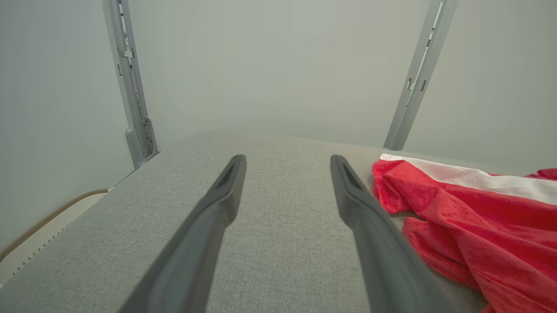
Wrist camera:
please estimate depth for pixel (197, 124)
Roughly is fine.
~34 inches
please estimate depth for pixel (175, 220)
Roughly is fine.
~11 inches
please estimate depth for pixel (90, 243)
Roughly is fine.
~9 inches
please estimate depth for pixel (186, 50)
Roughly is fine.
~29 inches
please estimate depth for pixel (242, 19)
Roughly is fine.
~27 inches
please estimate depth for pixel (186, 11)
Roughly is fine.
~27 inches
